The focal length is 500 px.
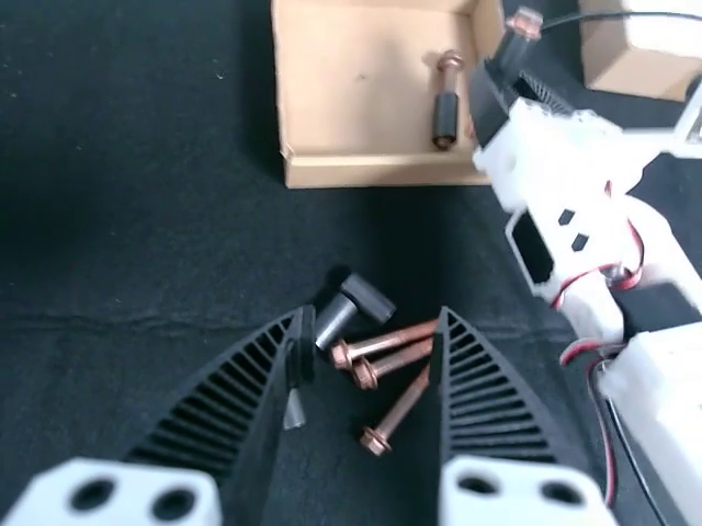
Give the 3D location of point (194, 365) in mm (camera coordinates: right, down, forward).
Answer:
(-83, 62, 282)

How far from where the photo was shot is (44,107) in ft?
0.969

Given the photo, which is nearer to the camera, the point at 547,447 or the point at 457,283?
the point at 547,447

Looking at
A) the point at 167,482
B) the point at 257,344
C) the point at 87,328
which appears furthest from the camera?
the point at 87,328

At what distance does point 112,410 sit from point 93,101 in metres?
0.181

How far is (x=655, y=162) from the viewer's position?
37.0 cm

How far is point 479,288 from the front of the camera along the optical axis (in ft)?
1.062

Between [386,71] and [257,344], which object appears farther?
[386,71]

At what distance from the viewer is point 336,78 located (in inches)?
13.20

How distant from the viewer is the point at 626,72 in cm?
35.2

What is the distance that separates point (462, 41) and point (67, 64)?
0.263 metres

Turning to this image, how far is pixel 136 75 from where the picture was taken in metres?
0.311

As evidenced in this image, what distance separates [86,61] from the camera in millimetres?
306

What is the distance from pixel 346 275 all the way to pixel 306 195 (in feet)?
0.186

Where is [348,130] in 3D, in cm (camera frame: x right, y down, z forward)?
(0.4, -8.3, 32.9)

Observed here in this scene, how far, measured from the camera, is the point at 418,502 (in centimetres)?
28.9

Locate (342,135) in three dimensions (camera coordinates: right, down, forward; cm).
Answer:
(0.1, -7.9, 32.8)

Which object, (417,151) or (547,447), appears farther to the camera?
(417,151)

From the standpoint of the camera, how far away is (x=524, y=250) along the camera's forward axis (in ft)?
0.780

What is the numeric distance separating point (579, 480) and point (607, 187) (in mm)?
182

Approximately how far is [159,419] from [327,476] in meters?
0.217

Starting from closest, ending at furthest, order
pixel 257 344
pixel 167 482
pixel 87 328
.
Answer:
pixel 167 482, pixel 257 344, pixel 87 328

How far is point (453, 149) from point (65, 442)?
29.0 centimetres
